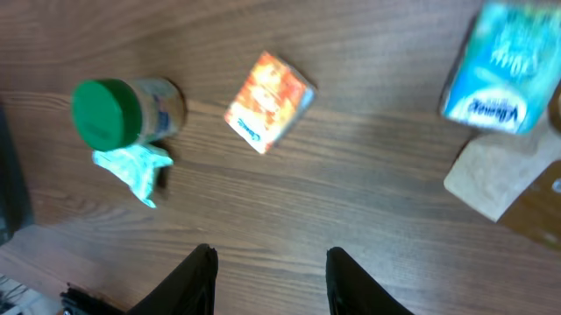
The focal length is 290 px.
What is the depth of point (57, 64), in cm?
38.7
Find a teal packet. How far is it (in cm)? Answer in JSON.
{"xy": [500, 91], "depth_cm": 16.7}
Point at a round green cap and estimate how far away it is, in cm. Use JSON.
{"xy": [106, 106], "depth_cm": 24.8}
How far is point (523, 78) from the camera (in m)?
0.160
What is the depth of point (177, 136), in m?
0.333
